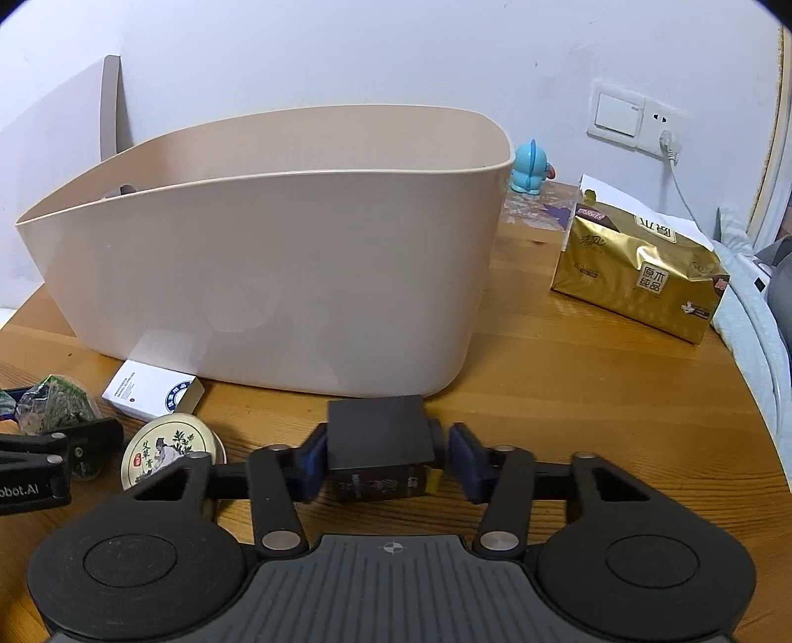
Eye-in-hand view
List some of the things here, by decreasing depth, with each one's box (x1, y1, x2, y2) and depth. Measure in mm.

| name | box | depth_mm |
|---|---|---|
| blue toy figurine | [511, 139, 555, 195] | 398 |
| white wall switch | [587, 81, 645, 149] | 387 |
| white power plug | [659, 130, 682, 165] | 381 |
| gold tissue pack | [552, 176, 729, 344] | 212 |
| small white box | [102, 360, 204, 422] | 170 |
| large beige plastic bin | [17, 105, 514, 396] | 114 |

